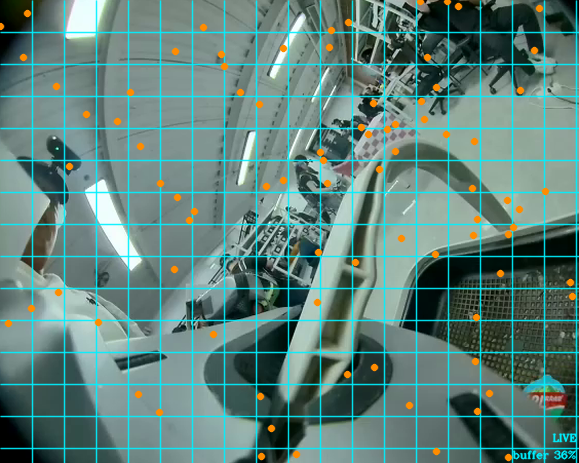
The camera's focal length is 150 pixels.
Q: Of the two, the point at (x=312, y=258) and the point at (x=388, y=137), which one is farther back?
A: the point at (x=312, y=258)
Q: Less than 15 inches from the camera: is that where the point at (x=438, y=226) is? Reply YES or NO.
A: NO
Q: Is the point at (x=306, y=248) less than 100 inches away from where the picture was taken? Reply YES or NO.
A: YES
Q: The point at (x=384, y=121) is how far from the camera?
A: 39.8 inches
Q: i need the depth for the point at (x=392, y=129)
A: 40.3 inches
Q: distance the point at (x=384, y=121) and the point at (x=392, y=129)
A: 4.0 inches
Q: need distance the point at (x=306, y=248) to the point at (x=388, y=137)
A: 62.7 inches
